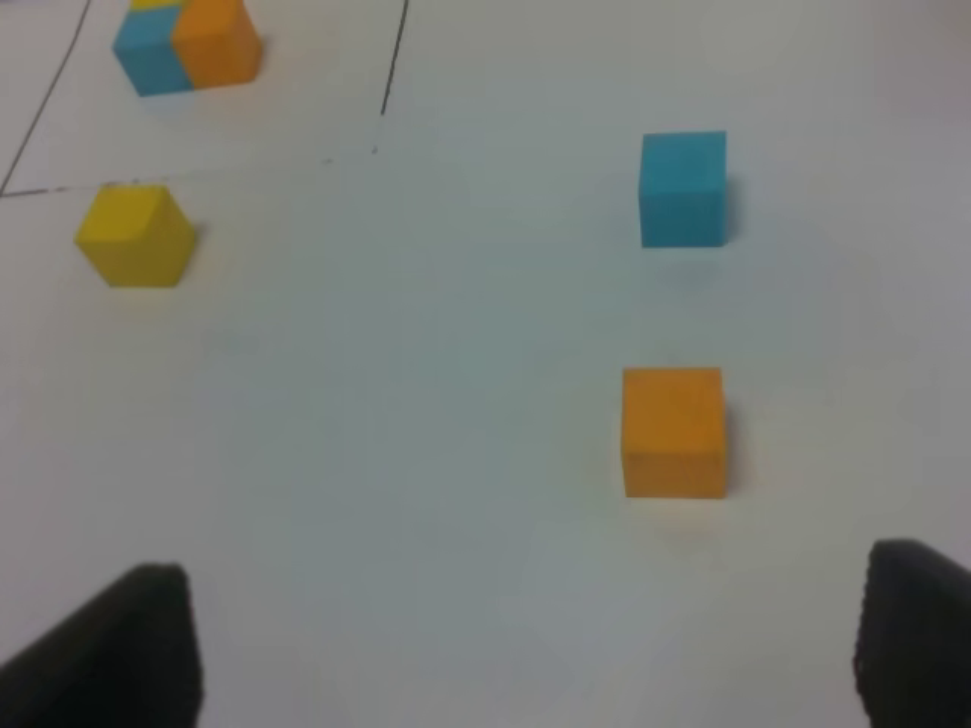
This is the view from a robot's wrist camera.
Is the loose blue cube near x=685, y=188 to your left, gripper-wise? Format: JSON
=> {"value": false}
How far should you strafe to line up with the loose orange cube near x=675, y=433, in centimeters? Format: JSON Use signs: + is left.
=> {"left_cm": -7.2}
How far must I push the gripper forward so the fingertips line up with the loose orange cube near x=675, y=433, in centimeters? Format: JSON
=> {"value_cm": 22.3}
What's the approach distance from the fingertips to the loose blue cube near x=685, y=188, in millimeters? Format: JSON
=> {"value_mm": 334}
